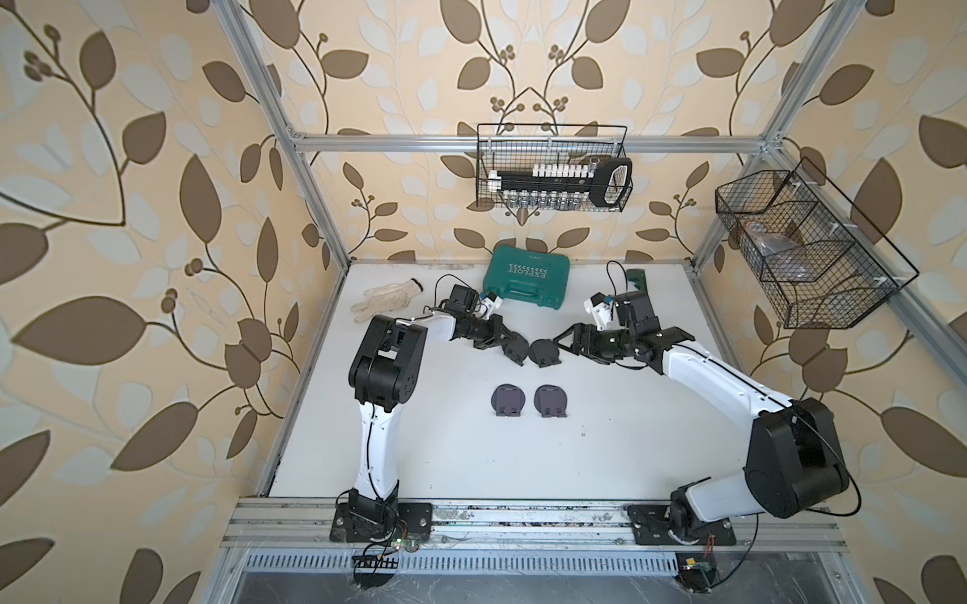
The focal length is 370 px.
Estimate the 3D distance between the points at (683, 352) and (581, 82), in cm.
63.1
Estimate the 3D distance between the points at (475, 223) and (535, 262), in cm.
22.1
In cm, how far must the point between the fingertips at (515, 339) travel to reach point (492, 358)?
7.9
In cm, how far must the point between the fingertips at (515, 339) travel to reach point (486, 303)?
12.6
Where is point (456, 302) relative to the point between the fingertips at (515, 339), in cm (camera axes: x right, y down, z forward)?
-14.4, -10.1, -12.2
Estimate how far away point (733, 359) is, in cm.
105.0
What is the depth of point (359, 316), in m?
1.097
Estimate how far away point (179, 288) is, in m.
0.636
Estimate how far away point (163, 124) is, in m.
0.608
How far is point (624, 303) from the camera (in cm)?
70.3
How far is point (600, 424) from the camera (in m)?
0.884
